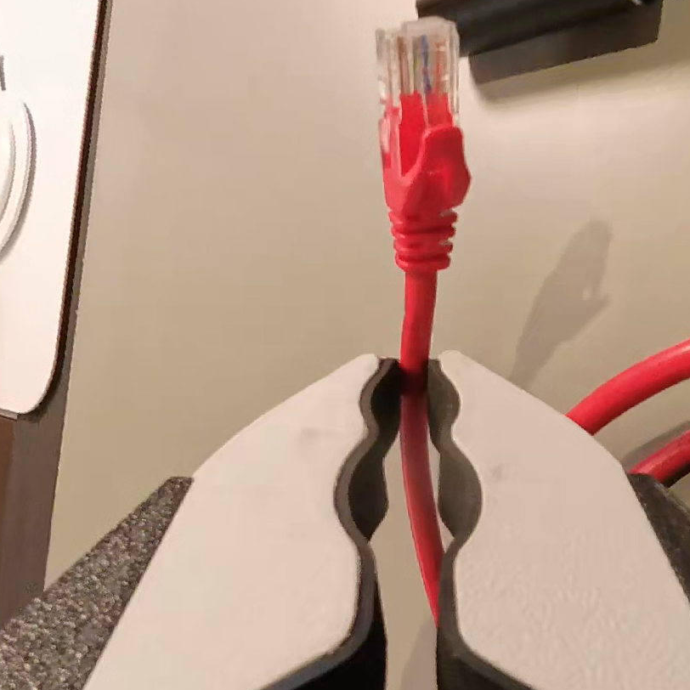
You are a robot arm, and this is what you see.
The camera is separated from the point at (199,101) by eleven inches.
The point at (234,170) has a depth from the camera of ten inches.
The image puts the point at (357,631) at a depth of three inches.
Seen from the camera, the point at (474,267) lies at a depth of seven inches.
From the camera's viewpoint, the closer of the point at (139,0) and the point at (10,196) is the point at (139,0).
From the viewpoint of this photo, the point at (171,9) is eleven inches away.
The distance separating the point at (139,0) and the point at (474,267) is roughly eight inches.
